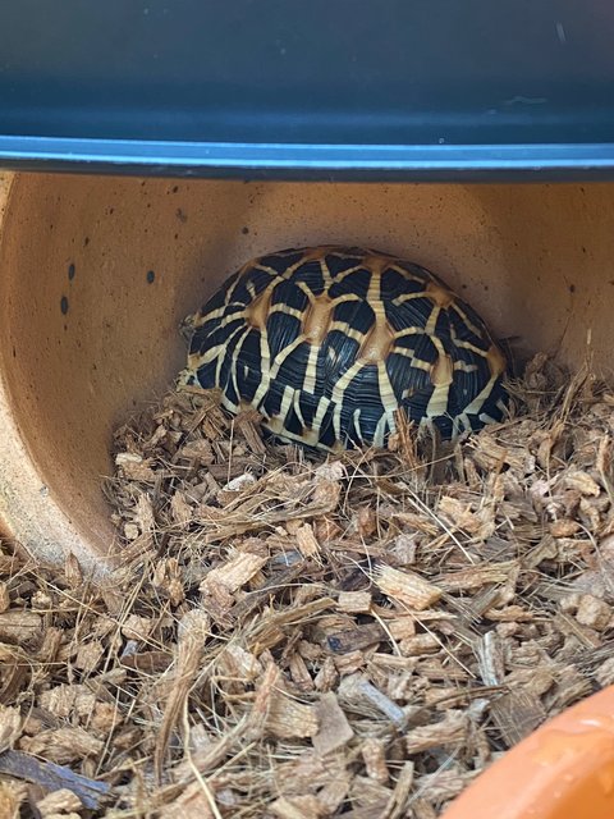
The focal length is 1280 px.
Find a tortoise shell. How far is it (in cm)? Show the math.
Location: (346, 349)
Edges: (187, 321), (504, 370)
Apparent span = √((504 - 187)² + (370 - 321)²) = 321 px
True span ≈ 12.5 cm
Distance from the camera = focal length × true span / apparent span = 1280 × 12.5 / 321 = 49.8 cm
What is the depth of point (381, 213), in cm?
55.0
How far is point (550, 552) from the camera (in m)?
0.404
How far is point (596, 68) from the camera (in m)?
0.332
